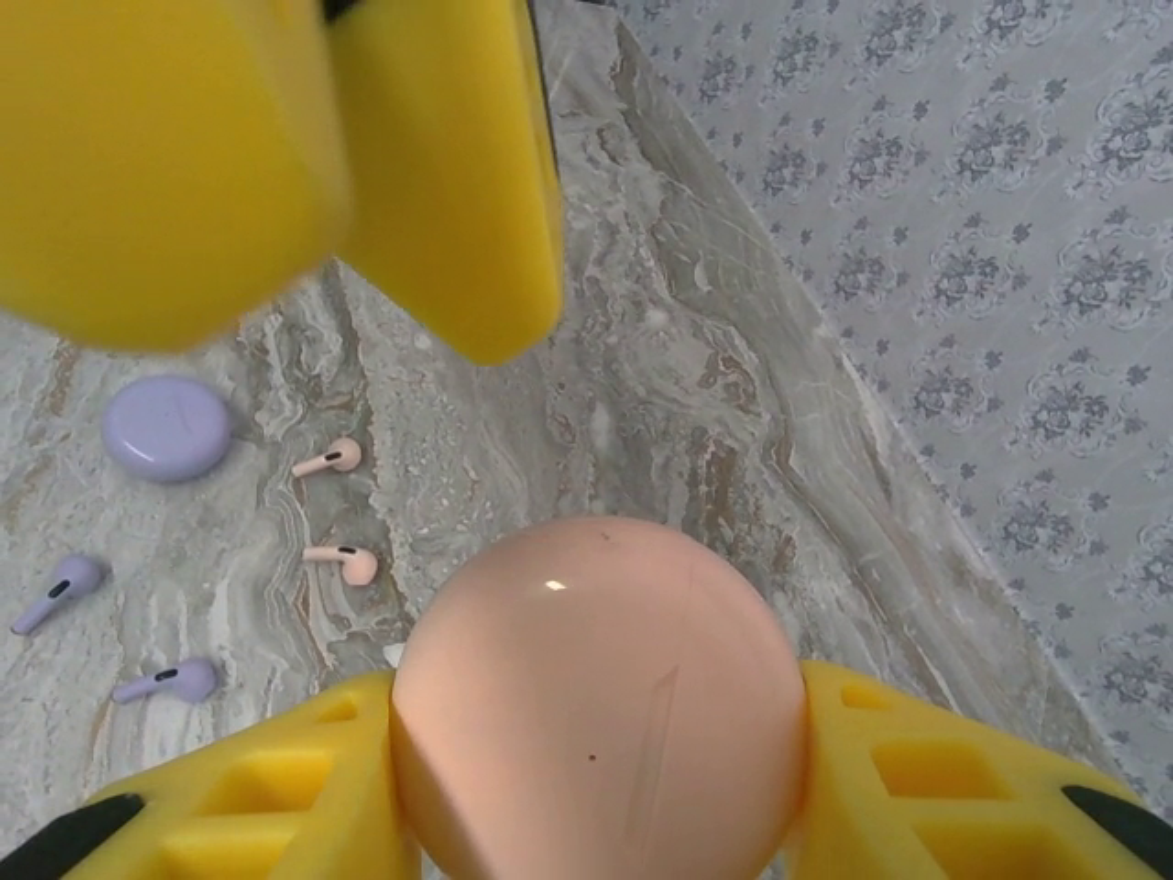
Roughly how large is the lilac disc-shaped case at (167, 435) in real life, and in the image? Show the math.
Physical size: about 4.8 cm
Edge pixels: (167, 376), (167, 483)
Size in the image = 483 - 376 = 107 px
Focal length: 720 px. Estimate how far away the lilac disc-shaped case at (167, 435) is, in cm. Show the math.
Depth = focal length * physical size / size in the image = 720 * 4.8 / 107 = 32.3 cm
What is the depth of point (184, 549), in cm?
30.0
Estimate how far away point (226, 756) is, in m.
0.070
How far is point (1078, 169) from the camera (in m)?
0.443
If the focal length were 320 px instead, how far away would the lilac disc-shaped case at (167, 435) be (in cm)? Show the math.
Depth = focal length * physical size / size in the image = 320 * 4.8 / 107 = 14.4 cm
